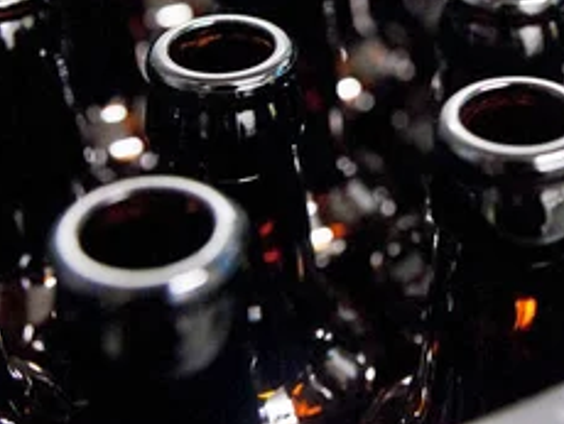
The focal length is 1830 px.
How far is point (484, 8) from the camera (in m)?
0.330
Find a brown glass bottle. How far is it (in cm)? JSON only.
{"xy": [3, 113], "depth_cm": 33.4}
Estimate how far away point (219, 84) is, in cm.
29.4
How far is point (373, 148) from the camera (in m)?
0.409
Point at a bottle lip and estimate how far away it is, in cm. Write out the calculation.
Position in the image: (158, 278)
Opposite edges: (52, 253), (243, 243)
Apparent size = sqrt((243 - 52)^2 + (253 - 243)^2) = 191 px
True size ≈ 2.6 cm
Distance = focal length * true size / apparent size = 1830 * 2.6 / 191 = 24.9 cm
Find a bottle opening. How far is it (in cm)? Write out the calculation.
Position in the image: (148, 229)
Opposite edges: (79, 238), (214, 219)
Apparent size = sqrt((214 - 79)^2 + (238 - 219)^2) = 136 px
True size ≈ 2.0 cm
Distance = focal length * true size / apparent size = 1830 * 2.0 / 136 = 26.9 cm
